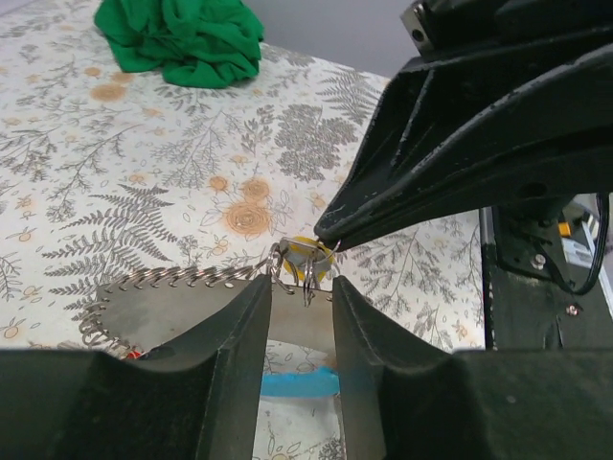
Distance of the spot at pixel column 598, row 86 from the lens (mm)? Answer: 93
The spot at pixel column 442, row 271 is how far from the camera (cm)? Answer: 35.6
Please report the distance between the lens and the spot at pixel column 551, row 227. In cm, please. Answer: 40.2
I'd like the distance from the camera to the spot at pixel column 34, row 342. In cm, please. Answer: 25.7
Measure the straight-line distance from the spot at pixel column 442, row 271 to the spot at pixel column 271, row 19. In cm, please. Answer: 51.8
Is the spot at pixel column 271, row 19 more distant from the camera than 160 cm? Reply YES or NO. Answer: NO
